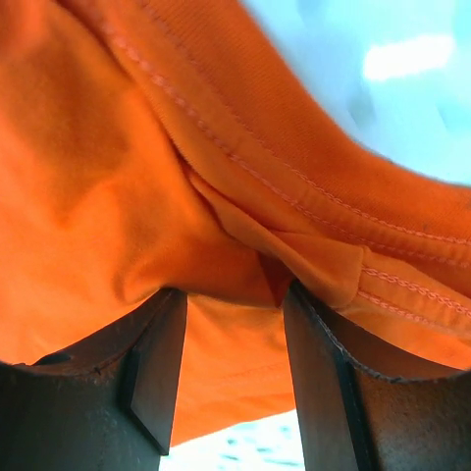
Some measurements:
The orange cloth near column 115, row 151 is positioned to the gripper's left.
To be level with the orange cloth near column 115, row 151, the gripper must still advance 0.016 meters.
